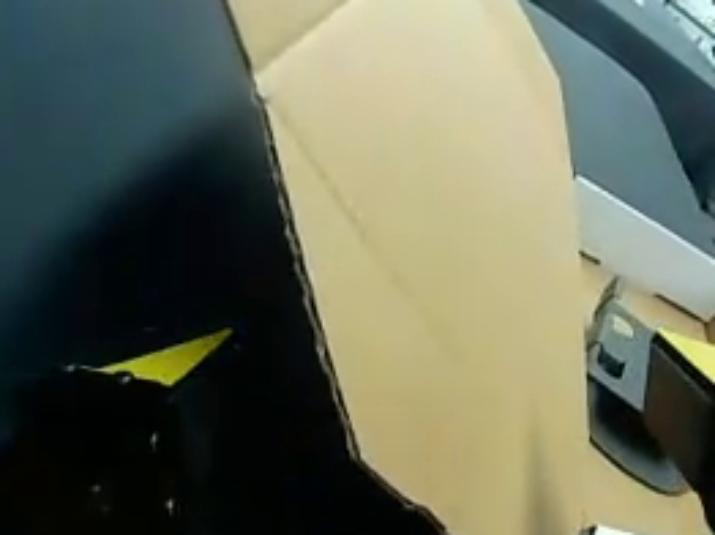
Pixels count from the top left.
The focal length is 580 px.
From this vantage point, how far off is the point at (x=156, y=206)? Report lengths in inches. approx. 8.0in
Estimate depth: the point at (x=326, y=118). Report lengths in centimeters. approx. 9.4cm
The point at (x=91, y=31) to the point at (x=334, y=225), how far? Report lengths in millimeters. approx. 227mm
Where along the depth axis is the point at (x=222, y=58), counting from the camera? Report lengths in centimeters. approx. 27.9cm
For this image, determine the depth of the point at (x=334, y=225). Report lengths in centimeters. approx. 8.6cm
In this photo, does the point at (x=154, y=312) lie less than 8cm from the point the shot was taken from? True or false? false
